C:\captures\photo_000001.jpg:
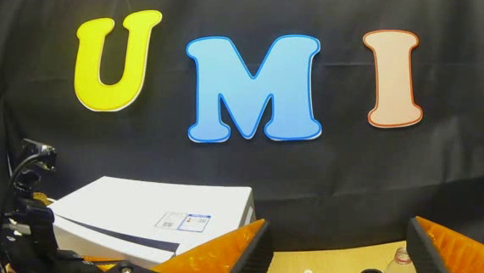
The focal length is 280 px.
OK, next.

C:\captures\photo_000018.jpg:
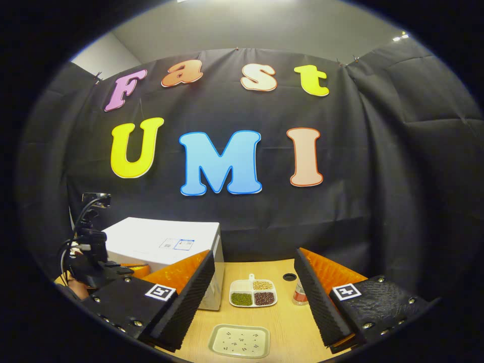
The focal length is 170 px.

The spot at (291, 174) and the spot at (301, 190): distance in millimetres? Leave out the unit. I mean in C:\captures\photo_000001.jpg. 54
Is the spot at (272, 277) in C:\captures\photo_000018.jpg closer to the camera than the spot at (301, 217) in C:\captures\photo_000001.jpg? yes
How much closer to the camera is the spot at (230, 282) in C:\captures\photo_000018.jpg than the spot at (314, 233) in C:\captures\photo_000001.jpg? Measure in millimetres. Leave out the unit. 171
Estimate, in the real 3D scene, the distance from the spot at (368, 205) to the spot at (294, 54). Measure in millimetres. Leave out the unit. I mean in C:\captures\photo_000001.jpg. 473
